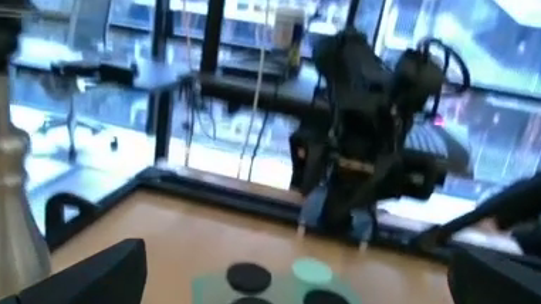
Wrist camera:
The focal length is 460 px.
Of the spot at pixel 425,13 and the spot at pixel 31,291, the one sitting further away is the spot at pixel 425,13.
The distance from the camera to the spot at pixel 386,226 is eighty-two centimetres.
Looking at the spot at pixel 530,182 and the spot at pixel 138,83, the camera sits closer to the spot at pixel 530,182.
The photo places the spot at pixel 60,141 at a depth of three hundred thirty-eight centimetres.
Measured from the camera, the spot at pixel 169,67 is two hundred fifty centimetres away.
